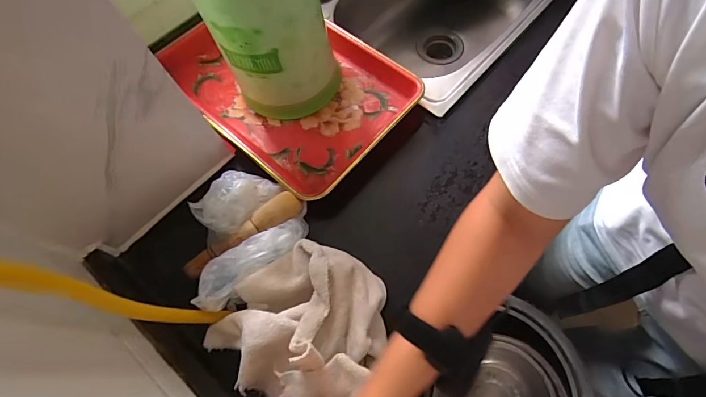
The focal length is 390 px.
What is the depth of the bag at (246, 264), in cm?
48.3
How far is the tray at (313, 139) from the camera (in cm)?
62.4
